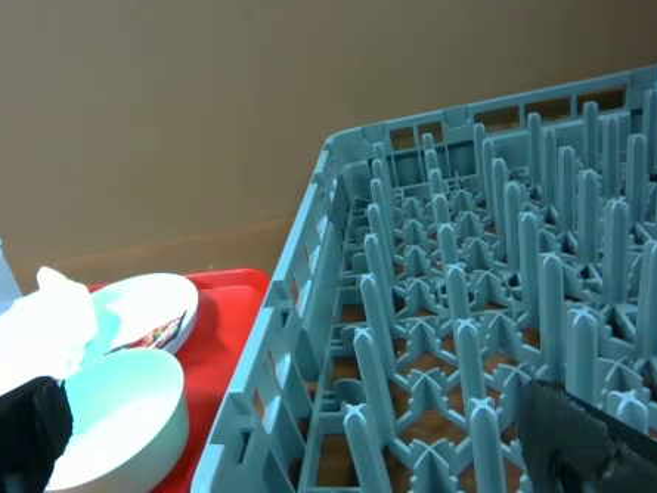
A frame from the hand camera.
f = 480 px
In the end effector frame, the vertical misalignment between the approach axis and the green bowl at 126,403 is 20.5 cm down.
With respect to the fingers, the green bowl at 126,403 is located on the left.
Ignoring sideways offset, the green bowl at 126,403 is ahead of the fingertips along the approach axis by 20.4 cm.
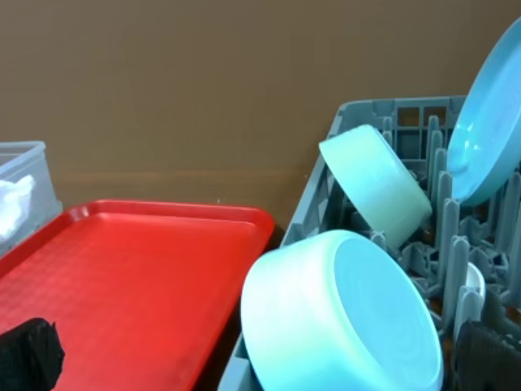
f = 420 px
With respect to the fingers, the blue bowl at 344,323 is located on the right.
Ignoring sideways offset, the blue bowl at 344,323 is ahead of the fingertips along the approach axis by 7.3 cm.
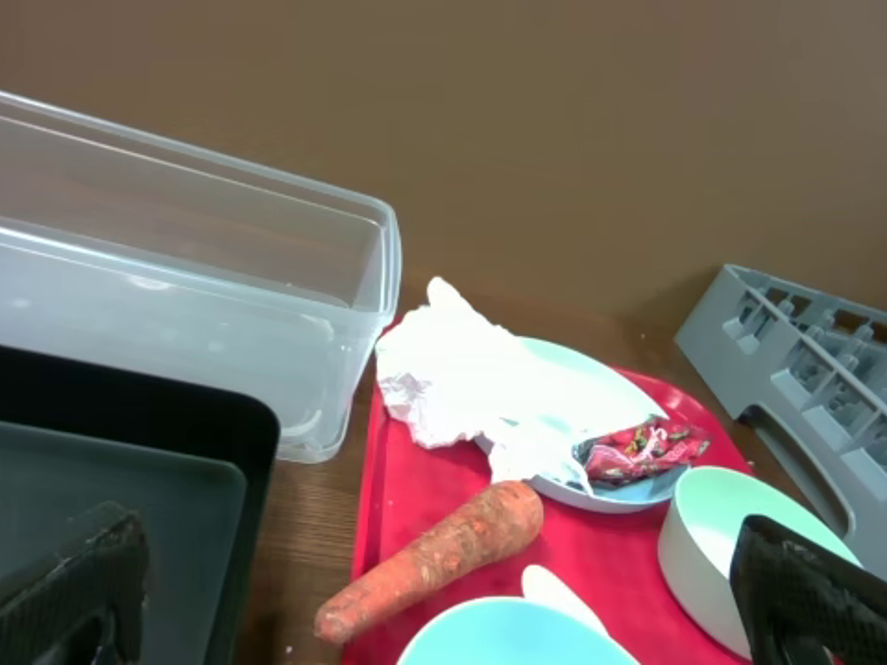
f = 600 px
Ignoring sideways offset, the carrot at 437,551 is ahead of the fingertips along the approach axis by 13.2 cm.
